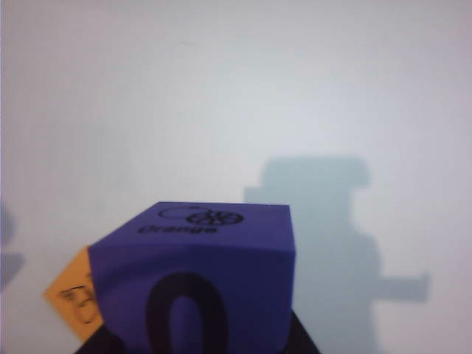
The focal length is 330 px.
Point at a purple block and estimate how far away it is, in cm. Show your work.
Pixel: (194, 276)
Edge pixels: (93, 278), (293, 278)
Apparent size = 293 - 93 = 200 px
Actual size ≈ 4.4 cm
Distance = focal length * actual size / apparent size = 330 * 4.4 / 200 = 7.3 cm
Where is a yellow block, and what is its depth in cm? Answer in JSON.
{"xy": [71, 294], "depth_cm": 24.5}
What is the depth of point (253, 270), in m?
0.070
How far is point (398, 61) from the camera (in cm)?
28.5
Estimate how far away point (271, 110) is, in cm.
29.8
